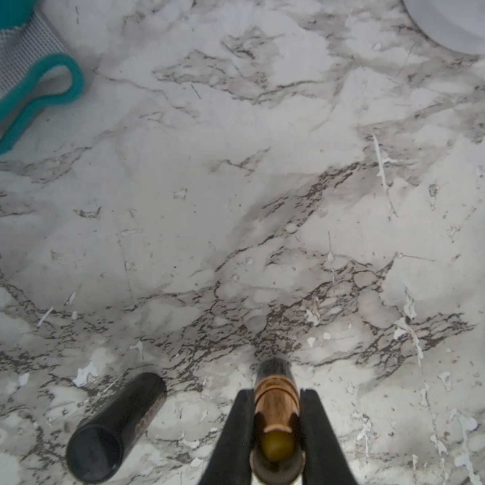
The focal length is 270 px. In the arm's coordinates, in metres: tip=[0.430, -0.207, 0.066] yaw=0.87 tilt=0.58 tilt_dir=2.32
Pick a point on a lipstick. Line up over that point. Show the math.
Lipstick: pixel (277, 406)
Spot straight below the gripper: (271, 401)
Error right in the picture ≈ 0.001 m
Error up in the picture ≈ 0.001 m
Picture right, in the arm's axes = (cos(yaw), sin(yaw)) = (cos(0.87), sin(0.87)) = (0.645, 0.764)
Picture up, in the arm's axes = (-sin(yaw), cos(yaw)) = (-0.764, 0.645)
Move = error right * picture right + error up * picture up = 0.001 * (0.645, 0.764) + 0.001 * (-0.764, 0.645) = (0.000, 0.001) m
New position = tip + move = (0.430, -0.207) + (0.000, 0.001) = (0.430, -0.206) m
Length of the move = sqrt(0.000^2 + 0.001^2) = 0.001 m
Lined up already (within 0.02 m)? 0.001 < 0.02, so yes
